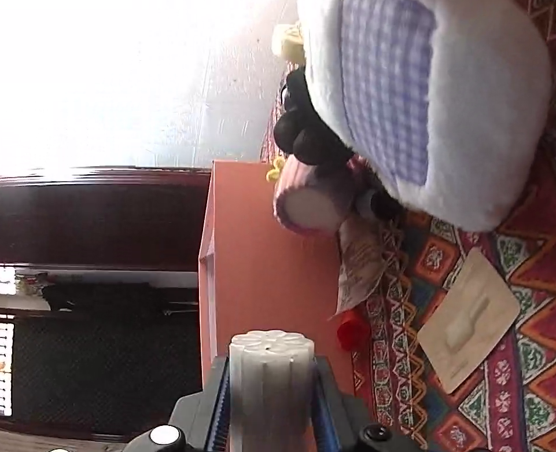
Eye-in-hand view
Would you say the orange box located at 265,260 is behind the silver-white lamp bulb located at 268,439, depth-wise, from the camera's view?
Yes
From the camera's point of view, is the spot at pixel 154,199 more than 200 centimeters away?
No
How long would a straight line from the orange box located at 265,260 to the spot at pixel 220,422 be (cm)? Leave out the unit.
24.1
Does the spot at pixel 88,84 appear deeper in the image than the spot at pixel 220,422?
Yes
